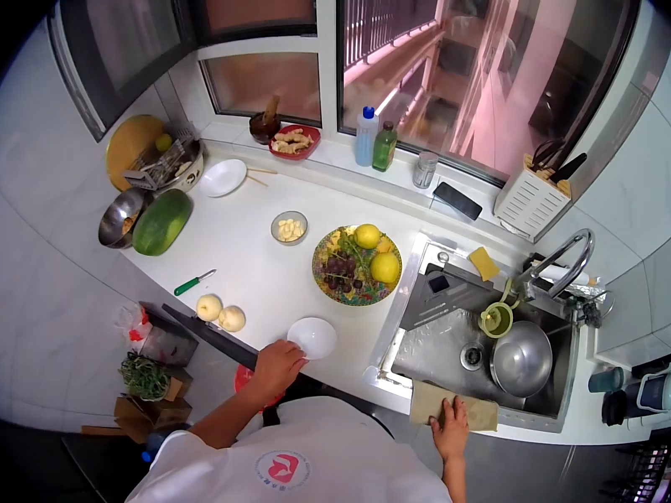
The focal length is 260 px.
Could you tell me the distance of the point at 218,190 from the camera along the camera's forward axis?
0.95 metres

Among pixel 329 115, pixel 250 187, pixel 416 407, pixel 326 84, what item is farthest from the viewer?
pixel 250 187

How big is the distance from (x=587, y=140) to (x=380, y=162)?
65.1 cm

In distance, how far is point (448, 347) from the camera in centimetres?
83.6

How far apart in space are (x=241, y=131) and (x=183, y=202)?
0.44 metres

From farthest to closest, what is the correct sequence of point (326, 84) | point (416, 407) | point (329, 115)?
point (329, 115)
point (326, 84)
point (416, 407)

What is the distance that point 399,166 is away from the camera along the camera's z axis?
2.665 ft

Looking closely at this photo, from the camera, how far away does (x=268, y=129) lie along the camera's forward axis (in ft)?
2.87

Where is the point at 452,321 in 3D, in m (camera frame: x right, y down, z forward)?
(0.448, 0.266, 0.892)

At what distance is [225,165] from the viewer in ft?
3.18

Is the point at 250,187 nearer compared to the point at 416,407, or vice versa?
the point at 416,407

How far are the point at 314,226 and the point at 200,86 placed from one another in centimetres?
94.9

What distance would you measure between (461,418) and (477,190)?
2.307 ft

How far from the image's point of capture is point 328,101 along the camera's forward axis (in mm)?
764

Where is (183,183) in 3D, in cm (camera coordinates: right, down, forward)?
(-64.5, -29.2, 92.7)

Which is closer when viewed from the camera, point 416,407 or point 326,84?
point 416,407

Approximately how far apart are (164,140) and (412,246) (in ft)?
3.94

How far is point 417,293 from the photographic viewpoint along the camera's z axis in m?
0.72

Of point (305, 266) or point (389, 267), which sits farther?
point (305, 266)

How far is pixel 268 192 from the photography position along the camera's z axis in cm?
92.0

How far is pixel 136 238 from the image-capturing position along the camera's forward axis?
29.13 inches

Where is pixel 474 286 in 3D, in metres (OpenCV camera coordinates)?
(0.441, 0.107, 0.727)

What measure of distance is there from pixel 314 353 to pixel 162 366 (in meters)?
1.25
